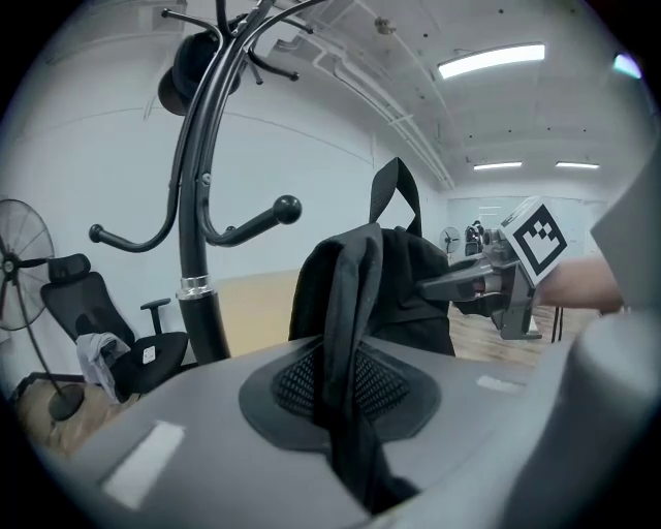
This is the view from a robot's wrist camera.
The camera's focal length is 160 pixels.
Question: Is the spot at pixel (215, 315) more in the foreground than the spot at pixel (309, 117)? True or false?
Answer: True.

Question: is the spot at pixel (261, 269) nearer to camera compared to the spot at pixel (297, 249)
True or false?
Answer: True.

Question: From the camera, how far is the spot at pixel (271, 130)?
Answer: About 1.076 m.

Question: How far off is the spot at pixel (212, 160) from whoever took this picture?
Answer: Close to 0.129 m.

